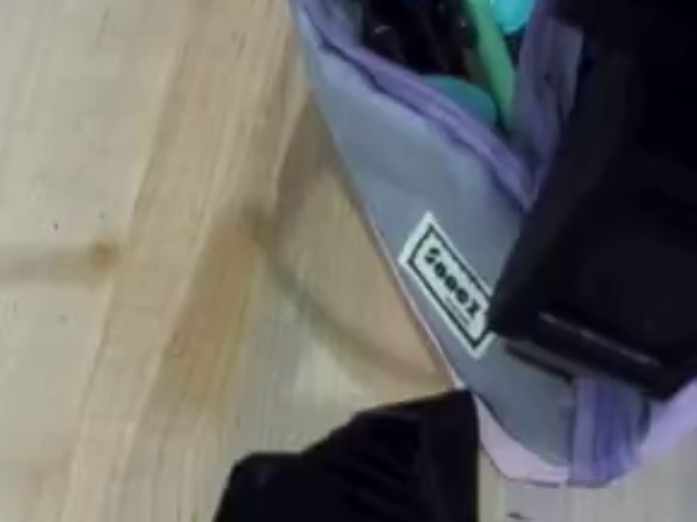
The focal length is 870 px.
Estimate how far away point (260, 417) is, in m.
0.284
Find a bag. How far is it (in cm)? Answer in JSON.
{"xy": [441, 176], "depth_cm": 23.2}
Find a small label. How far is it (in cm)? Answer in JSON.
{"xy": [436, 263], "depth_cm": 24.9}
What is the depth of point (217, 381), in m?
0.288
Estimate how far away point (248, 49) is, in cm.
33.3
